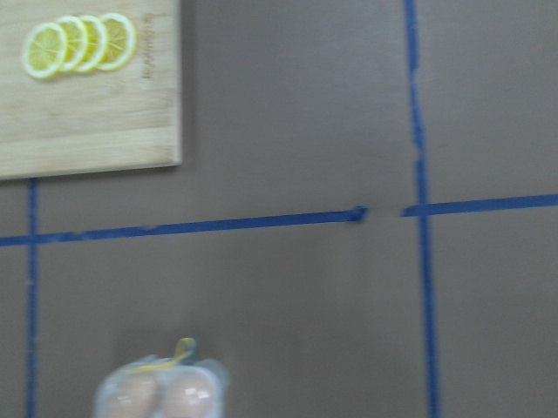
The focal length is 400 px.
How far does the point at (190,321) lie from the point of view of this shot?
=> The point at (190,321) sits 39.3 cm from the camera.
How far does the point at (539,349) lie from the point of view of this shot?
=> The point at (539,349) sits 34.5 cm from the camera.
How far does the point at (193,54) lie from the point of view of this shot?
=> The point at (193,54) sits 41.0 cm from the camera.
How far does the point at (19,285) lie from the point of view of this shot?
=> The point at (19,285) sits 42.4 cm from the camera.
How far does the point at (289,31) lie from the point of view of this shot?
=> The point at (289,31) sits 39.7 cm from the camera.
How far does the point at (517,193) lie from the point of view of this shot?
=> The point at (517,193) sits 35.5 cm from the camera.
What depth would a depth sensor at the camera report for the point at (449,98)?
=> The point at (449,98) has a depth from the camera of 36.9 cm.
